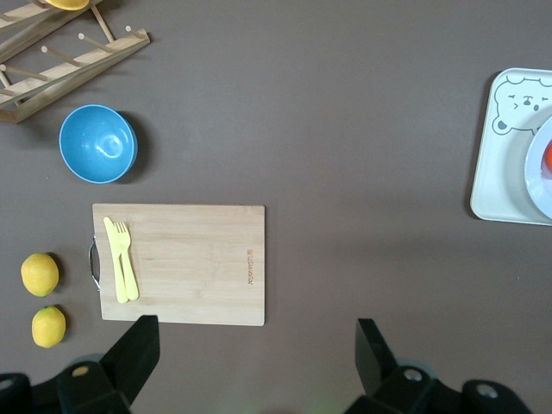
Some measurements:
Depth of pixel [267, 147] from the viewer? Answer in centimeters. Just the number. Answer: 61.5
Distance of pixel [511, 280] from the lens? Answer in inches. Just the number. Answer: 25.1
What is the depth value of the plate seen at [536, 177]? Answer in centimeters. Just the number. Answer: 60.1
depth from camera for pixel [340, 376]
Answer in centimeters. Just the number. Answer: 68.2
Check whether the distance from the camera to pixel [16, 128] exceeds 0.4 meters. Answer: Yes
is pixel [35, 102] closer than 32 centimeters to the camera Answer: No
